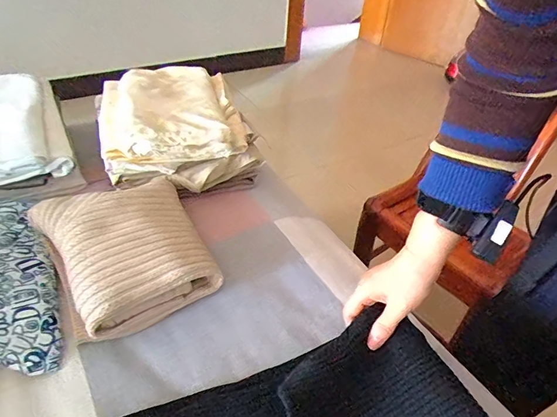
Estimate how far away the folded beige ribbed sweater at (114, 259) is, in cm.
53.3
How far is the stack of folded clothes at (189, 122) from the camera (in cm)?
71.8
